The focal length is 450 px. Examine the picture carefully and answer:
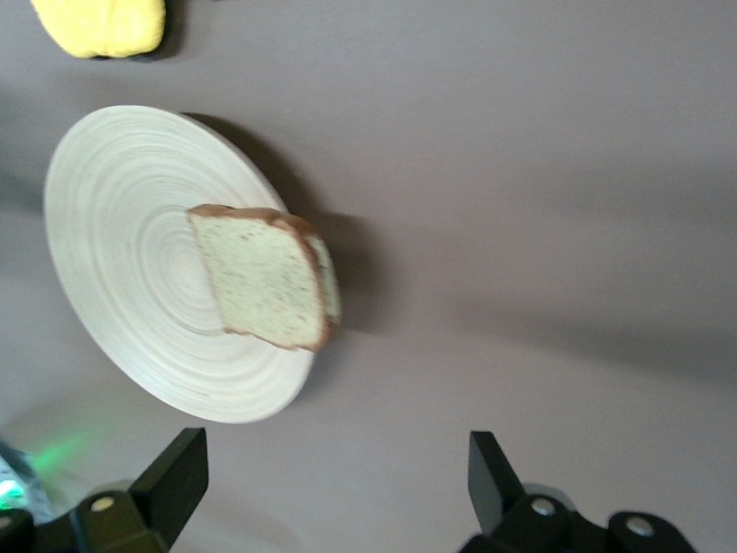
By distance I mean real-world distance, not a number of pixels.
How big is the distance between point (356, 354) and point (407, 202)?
0.147 metres

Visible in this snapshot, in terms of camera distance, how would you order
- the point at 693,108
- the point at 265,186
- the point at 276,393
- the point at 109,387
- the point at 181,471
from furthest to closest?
the point at 109,387
the point at 276,393
the point at 265,186
the point at 693,108
the point at 181,471

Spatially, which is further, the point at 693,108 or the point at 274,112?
the point at 274,112

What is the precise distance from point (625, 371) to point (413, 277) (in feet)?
0.537

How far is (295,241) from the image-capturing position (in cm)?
29.9

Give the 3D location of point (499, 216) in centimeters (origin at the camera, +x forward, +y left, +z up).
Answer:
(30.3, -8.7, 4.2)

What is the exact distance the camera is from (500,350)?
0.340 metres

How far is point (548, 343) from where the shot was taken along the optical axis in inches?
12.75

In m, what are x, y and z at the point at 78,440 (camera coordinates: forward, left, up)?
(0.652, 0.432, -0.240)

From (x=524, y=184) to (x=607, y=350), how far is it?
0.131 metres

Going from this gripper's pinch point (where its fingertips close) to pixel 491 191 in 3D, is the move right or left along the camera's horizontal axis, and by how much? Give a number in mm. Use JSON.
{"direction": "right", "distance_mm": 91}

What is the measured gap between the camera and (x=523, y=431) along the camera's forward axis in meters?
0.359

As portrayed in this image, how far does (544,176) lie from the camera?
283 mm

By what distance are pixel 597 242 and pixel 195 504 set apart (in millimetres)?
266

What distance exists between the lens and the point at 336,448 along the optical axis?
0.449 metres

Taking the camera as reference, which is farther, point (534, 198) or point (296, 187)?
point (296, 187)

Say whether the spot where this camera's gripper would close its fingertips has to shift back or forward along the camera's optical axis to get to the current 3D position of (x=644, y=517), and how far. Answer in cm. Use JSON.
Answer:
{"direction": "back", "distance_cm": 6.7}

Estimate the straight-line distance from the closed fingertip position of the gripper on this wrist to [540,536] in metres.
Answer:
0.084

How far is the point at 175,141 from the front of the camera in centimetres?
34.5

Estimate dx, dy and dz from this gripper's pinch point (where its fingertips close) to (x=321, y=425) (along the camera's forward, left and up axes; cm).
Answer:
(28.2, 3.9, -8.8)

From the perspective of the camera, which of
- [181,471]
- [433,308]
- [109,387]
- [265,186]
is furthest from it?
[109,387]

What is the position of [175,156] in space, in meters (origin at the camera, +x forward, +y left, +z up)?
(0.358, 0.158, 0.099)

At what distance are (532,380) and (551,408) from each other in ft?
0.089

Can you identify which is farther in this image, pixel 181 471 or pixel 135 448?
pixel 135 448

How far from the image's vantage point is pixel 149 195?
39.5cm

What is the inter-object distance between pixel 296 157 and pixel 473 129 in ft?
0.451

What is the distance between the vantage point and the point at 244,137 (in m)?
0.357
